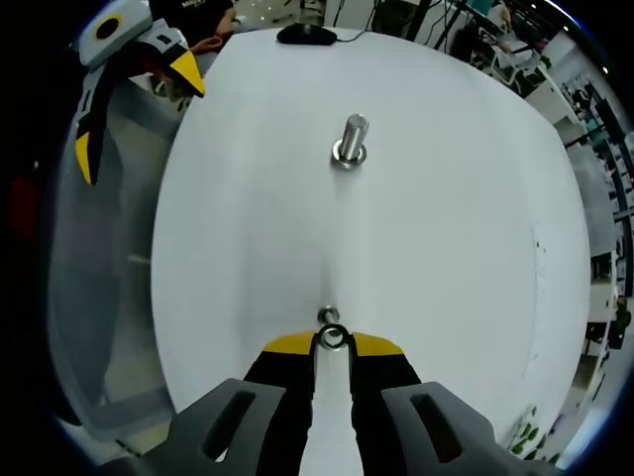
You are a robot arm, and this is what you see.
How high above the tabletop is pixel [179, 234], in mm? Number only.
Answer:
0
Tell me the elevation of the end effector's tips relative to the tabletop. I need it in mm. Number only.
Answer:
67
